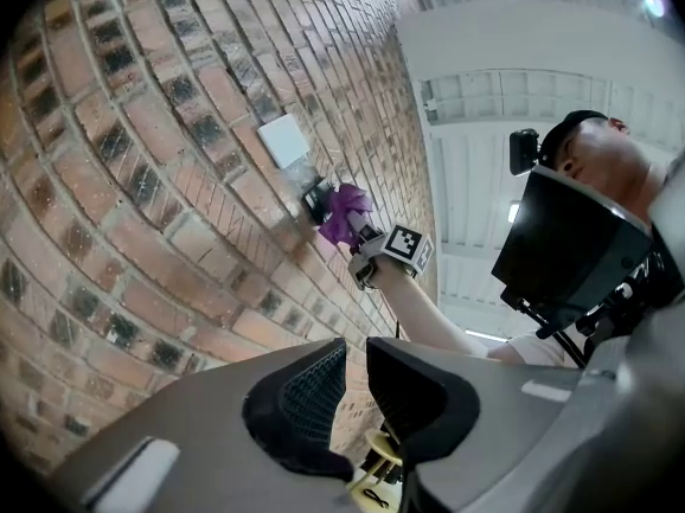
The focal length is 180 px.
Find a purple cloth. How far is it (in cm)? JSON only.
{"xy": [350, 198], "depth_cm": 40.8}
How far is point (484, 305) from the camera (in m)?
2.496
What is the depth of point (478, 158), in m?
1.270
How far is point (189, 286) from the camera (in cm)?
22.0
